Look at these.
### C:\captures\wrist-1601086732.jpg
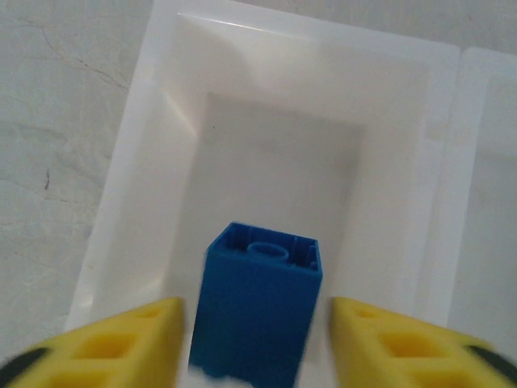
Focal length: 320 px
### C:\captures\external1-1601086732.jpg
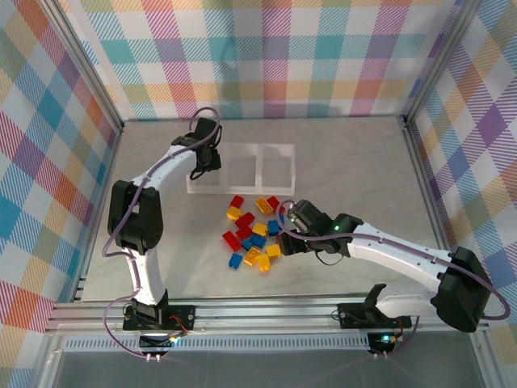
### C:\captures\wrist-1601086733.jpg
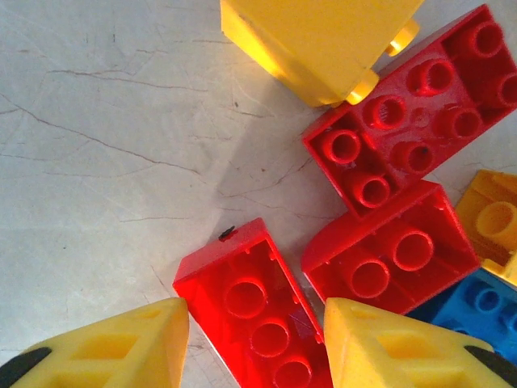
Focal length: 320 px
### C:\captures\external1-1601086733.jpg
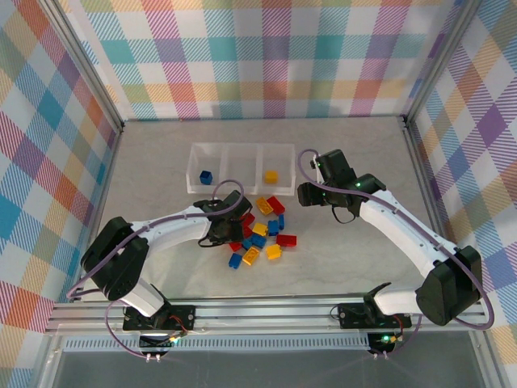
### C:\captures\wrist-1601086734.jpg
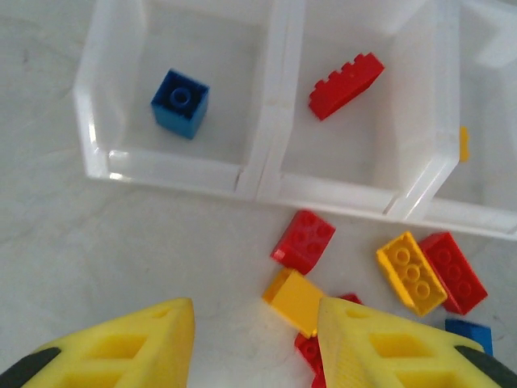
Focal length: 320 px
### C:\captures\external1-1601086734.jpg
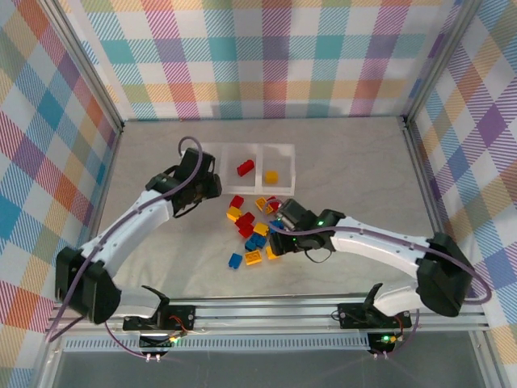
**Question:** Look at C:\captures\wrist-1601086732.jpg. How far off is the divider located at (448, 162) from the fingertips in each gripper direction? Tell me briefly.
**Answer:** 2.8 in to the right, 1.3 in up and 1.6 in forward from the fingertips.

